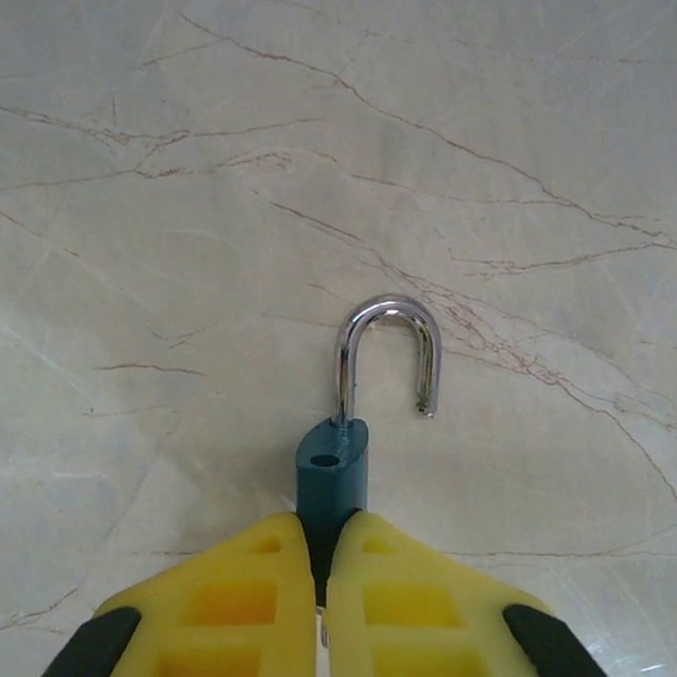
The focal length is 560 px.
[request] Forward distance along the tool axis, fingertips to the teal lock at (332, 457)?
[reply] 0.011 metres
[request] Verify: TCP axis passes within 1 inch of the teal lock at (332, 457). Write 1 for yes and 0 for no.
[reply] 1
